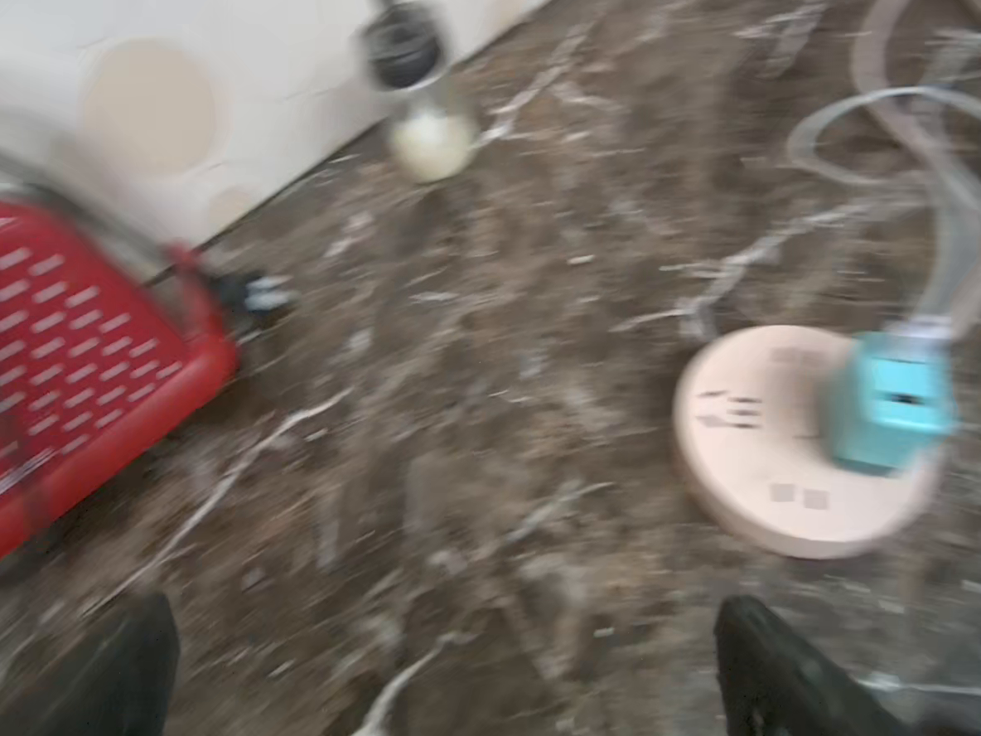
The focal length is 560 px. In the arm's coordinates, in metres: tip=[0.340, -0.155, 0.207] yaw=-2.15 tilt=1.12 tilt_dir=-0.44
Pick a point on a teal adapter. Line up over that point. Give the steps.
Teal adapter: at (886, 400)
Going straight down, the gripper lands at: (559, 698)
Error right in the picture ≈ 0.142 m
Error up in the picture ≈ 0.084 m
Picture right, in the arm's axes = (cos(yaw), sin(yaw)) = (cos(-2.15), sin(-2.15)) = (-0.547, -0.837)
Picture up, in the arm's axes = (-sin(yaw), cos(yaw)) = (0.837, -0.547)
Move = error right × picture right + error up × picture up = 0.142 × (-0.547, -0.837) + 0.084 × (0.837, -0.547) = (-0.007, -0.165) m
Goal = tip + move = (0.340, -0.155) + (-0.007, -0.165) = (0.333, -0.320) m
Distance to move = √((-0.007)² + (-0.165)²) = 0.165 m
Lined up already (within 0.02 m)? 0.165 ≥ 0.02, so no
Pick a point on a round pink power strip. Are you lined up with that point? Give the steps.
Round pink power strip: at (770, 486)
Going straight down, the gripper lands at: (559, 698)
Error right in the picture ≈ 0.106 m
Error up in the picture ≈ 0.072 m
Picture right, in the arm's axes = (cos(yaw), sin(yaw)) = (cos(-2.15), sin(-2.15)) = (-0.547, -0.837)
Picture up, in the arm's axes = (-sin(yaw), cos(yaw)) = (0.837, -0.547)
Move = error right × picture right + error up × picture up = 0.106 × (-0.547, -0.837) + 0.072 × (0.837, -0.547) = (0.002, -0.128) m
Goal = tip + move = (0.340, -0.155) + (0.002, -0.128) = (0.342, -0.283) m
Distance to move = √(0.002² + (-0.128)²) = 0.128 m
Lined up (within 0.02 m)? 0.128 ≥ 0.02, so no
